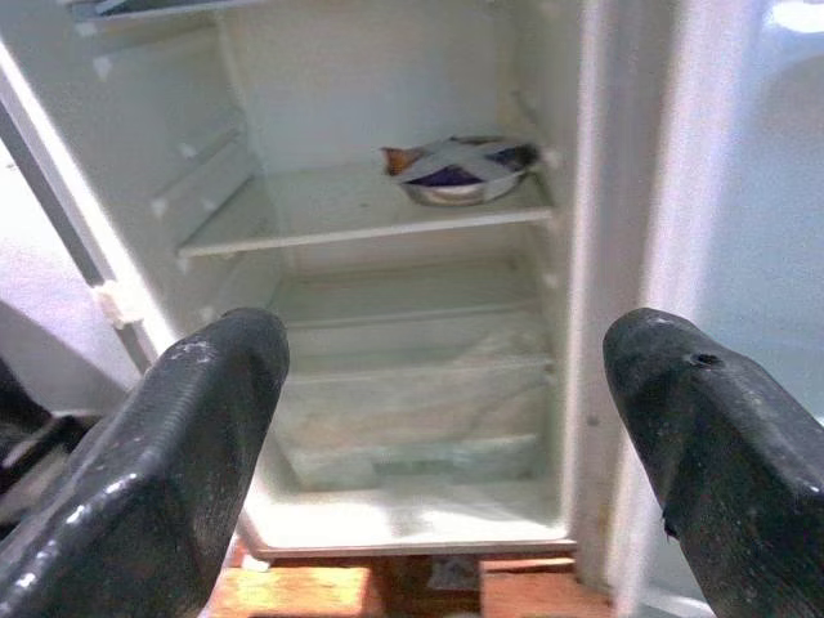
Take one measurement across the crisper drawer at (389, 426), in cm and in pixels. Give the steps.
Physical size: about 34.6 cm
Edges: (274, 434), (544, 416)
Apparent size = sqrt((544 - 274)^2 + (434 - 416)^2) = 271 px
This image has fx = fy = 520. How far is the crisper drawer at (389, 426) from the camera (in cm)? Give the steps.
Depth = focal length * physical size / apparent size = 520 * 34.6 / 271 = 66.4 cm
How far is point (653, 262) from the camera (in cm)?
29.4
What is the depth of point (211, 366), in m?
0.071
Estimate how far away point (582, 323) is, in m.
0.454
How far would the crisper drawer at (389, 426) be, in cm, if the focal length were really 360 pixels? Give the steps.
Depth = focal length * physical size / apparent size = 360 * 34.6 / 271 = 46.0 cm
